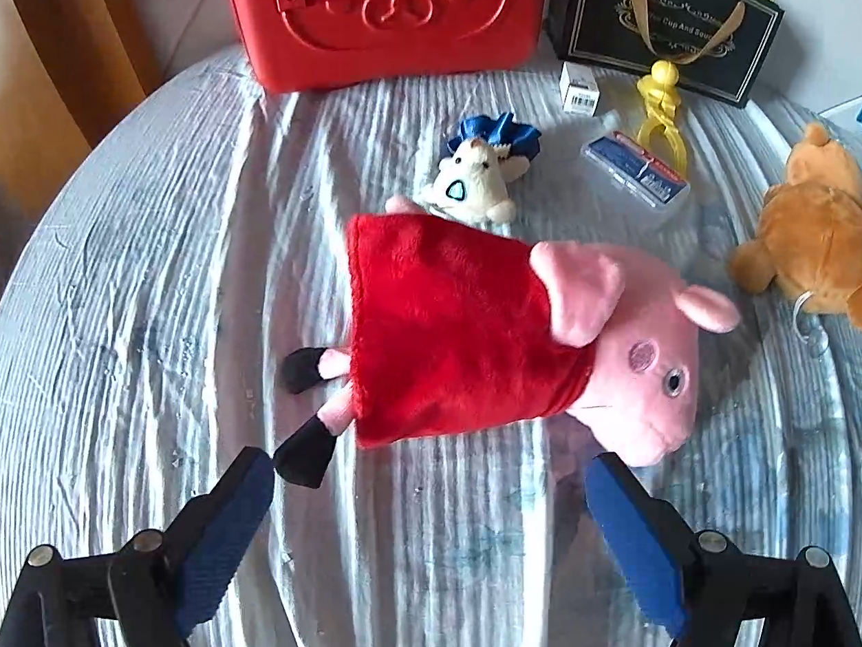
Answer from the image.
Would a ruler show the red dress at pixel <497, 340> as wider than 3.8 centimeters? yep
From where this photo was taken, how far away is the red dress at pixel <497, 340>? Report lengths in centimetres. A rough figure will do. 16
